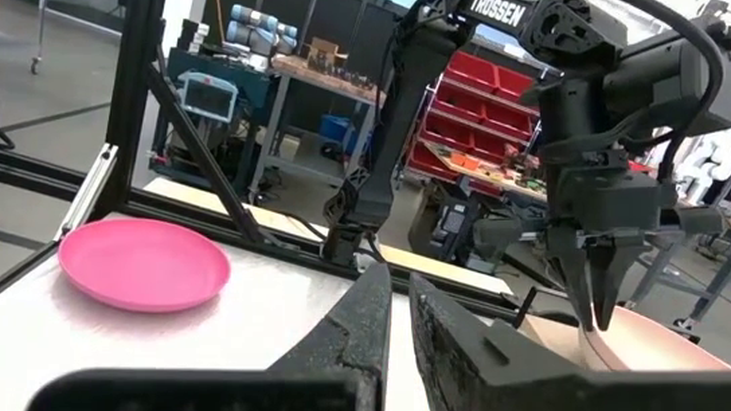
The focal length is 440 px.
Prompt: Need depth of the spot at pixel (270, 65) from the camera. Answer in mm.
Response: I'd estimate 2504mm.

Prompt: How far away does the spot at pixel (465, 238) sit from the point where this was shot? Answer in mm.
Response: Close to 2961mm.

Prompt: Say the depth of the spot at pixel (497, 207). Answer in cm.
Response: About 304.1cm.

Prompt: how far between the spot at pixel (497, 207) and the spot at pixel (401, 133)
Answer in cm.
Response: Somewhere around 258.0cm.

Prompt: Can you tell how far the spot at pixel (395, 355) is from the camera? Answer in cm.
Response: Around 55.5cm.

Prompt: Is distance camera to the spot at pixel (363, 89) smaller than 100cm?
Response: no

